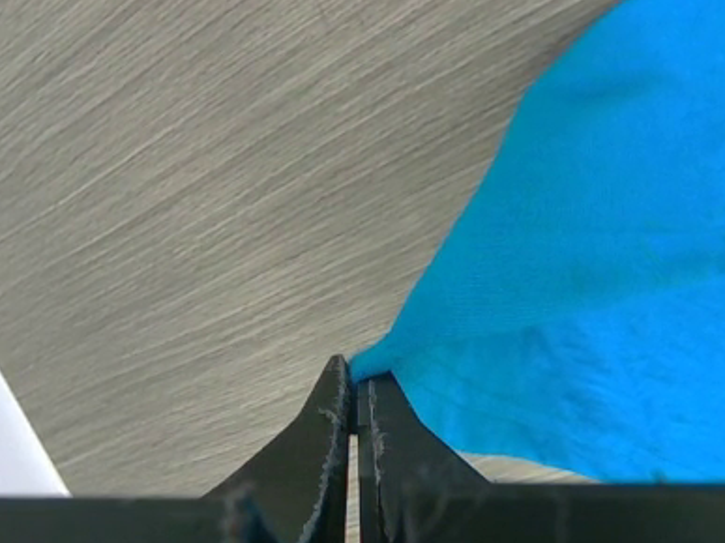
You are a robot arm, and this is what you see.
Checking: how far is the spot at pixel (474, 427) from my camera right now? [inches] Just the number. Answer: 11.7
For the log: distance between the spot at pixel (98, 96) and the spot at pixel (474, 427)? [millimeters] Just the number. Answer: 224
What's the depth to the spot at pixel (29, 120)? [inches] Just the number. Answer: 14.1
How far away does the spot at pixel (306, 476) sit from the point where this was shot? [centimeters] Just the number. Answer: 8.7
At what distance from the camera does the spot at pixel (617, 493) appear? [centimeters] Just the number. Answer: 3.5
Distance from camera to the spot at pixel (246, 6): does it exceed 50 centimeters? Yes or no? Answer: no
